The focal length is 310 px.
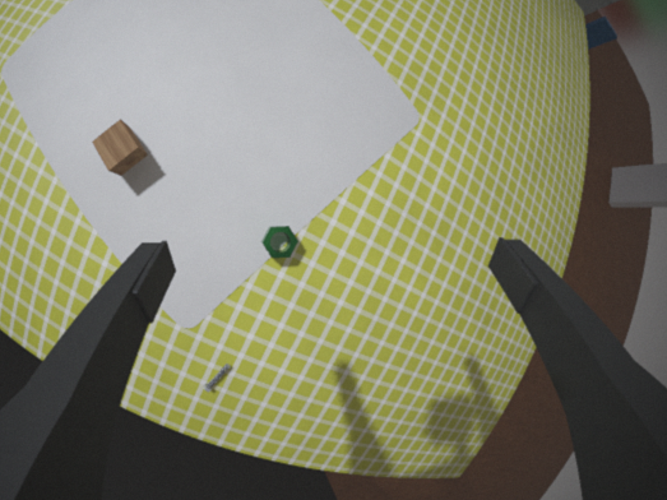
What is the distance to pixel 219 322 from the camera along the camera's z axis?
24.9 centimetres

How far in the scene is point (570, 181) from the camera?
40.0cm

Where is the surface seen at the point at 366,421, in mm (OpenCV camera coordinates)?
(40, 191, 307)

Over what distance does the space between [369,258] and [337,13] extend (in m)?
0.257

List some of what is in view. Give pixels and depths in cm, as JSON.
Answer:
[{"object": "cube", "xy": [119, 148], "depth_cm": 18.2}, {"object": "nut", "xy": [290, 245], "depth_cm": 24.8}, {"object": "bolt", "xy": [216, 378], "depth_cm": 24.6}]

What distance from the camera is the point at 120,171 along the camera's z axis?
0.657 ft

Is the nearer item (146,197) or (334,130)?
(146,197)

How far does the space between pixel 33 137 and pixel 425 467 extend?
60.7 cm

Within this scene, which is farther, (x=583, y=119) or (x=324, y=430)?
(x=583, y=119)

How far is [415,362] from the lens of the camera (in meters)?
0.318

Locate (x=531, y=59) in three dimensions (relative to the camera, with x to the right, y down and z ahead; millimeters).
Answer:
(327, -297, 358)

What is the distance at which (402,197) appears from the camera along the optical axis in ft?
0.964

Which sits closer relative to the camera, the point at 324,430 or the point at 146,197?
the point at 146,197

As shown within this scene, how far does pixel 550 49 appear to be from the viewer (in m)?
0.380

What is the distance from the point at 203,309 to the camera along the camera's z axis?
24.3cm

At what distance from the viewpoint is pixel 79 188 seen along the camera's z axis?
197 millimetres

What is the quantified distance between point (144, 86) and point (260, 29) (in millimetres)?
121

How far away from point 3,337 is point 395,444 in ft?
2.725
